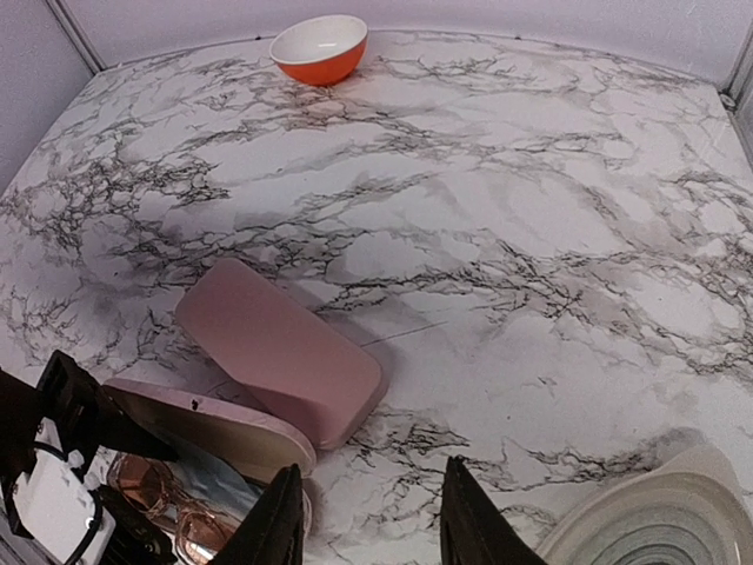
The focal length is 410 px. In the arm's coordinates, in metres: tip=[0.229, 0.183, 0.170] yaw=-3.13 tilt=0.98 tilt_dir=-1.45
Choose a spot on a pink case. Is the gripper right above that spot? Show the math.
Pink case: pixel (312, 377)
Spot straight below the gripper: (410, 487)
Offset right in the picture: about -0.057 m
Offset up in the picture: about 0.069 m
Picture right, in the arm's axes = (cos(yaw), sin(yaw)) = (cos(-3.13), sin(-3.13)) = (-1.000, -0.012)
Picture up, in the arm's axes = (-sin(yaw), cos(yaw)) = (0.012, -1.000)
Move = offset right * picture right + offset up * picture up = -0.057 * (-1.000, -0.012) + 0.069 * (0.012, -1.000) = (0.058, -0.068) m
New position = tip + move = (0.229, 0.183) + (0.058, -0.068) = (0.287, 0.115) m
Length of the move = sqrt(0.058^2 + (-0.068)^2) = 0.089 m
Lined up (within 0.02 m)? 0.089 >= 0.02, so no
